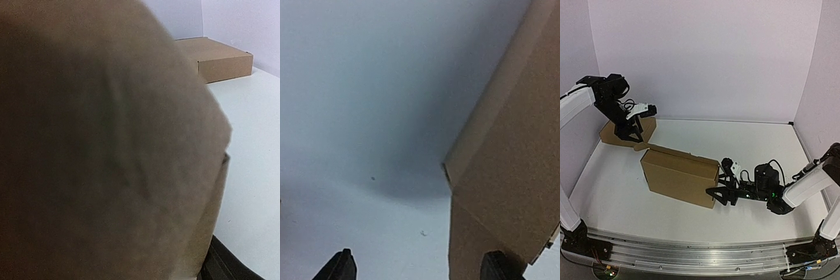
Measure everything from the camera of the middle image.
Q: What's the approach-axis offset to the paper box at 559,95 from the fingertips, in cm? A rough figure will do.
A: about 3 cm
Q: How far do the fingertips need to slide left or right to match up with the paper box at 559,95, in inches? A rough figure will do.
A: right by 2 in
